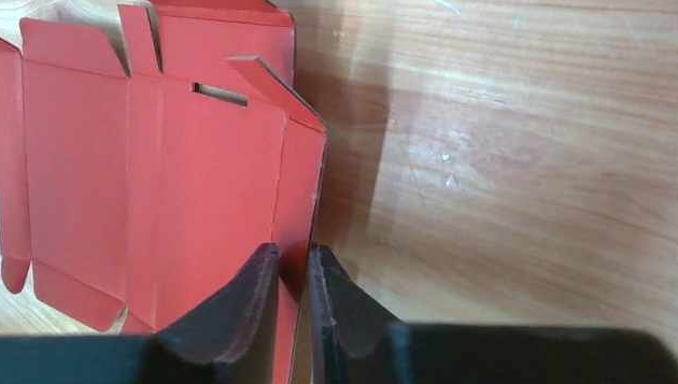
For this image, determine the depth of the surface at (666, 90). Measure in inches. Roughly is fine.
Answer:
4 in from the camera.
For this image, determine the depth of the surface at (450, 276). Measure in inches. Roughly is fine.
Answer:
5 in from the camera.
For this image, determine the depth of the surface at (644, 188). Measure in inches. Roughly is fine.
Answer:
4 in from the camera.
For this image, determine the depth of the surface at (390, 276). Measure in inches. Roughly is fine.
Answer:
6 in from the camera.
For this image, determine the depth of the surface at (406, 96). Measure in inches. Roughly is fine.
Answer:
5 in from the camera.
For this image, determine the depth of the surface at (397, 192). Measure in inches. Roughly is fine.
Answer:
6 in from the camera.
